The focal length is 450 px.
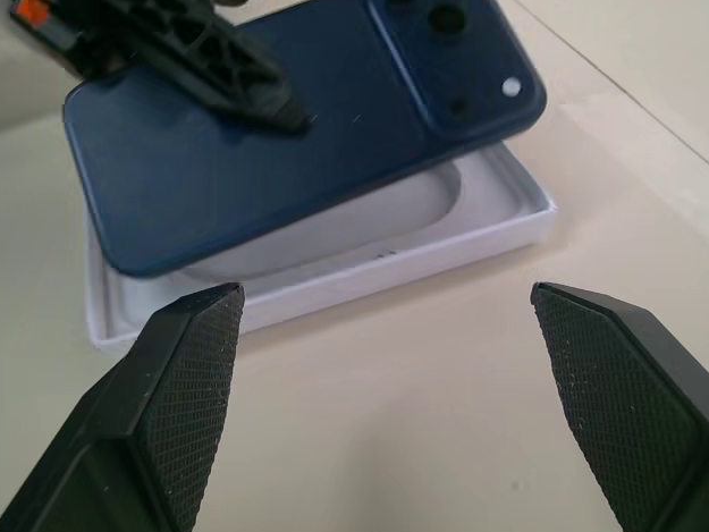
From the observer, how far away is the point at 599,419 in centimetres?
7.5

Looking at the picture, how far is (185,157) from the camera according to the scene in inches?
5.78

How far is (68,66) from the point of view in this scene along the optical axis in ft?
0.512

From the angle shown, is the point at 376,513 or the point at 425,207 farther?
the point at 425,207

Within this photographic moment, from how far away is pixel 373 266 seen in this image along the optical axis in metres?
0.177

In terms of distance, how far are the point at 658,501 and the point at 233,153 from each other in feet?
0.450

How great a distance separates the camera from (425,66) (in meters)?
0.155

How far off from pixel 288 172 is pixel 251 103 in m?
0.025

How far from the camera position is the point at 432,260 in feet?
0.609

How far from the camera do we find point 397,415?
0.499 ft

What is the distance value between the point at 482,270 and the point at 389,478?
9.2cm

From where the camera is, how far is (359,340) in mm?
171

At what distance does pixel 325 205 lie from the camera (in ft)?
0.481

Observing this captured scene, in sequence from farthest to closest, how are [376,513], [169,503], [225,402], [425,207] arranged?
[425,207], [376,513], [225,402], [169,503]

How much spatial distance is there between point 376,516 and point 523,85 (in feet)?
0.487

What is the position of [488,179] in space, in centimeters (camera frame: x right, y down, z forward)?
(6.5, -4.2, 21.7)

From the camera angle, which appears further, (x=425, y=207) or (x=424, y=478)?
(x=425, y=207)

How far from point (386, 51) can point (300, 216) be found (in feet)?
0.217

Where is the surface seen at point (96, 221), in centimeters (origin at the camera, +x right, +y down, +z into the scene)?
(-8.5, -1.5, 14.5)

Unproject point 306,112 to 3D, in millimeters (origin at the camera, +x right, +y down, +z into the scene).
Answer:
(-16, -51, 149)

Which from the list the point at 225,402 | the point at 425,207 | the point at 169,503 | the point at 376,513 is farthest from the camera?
the point at 425,207

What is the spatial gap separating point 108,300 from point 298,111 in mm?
111

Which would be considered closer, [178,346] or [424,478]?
[178,346]
